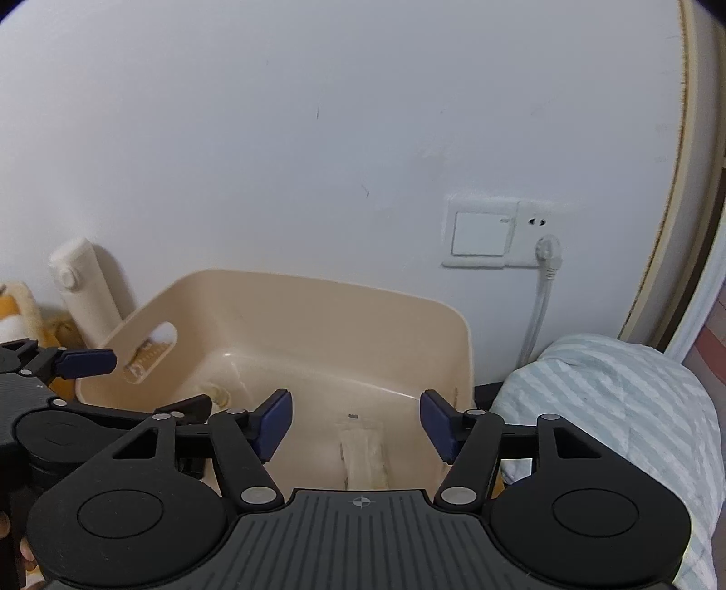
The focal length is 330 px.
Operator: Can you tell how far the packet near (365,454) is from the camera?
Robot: about 280 mm
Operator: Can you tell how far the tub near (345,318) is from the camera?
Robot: about 324 mm
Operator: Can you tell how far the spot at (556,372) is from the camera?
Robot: about 350 mm
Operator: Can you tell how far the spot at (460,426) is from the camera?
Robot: about 100 mm
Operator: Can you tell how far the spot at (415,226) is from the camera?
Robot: about 365 mm
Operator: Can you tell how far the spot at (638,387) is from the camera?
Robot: about 272 mm
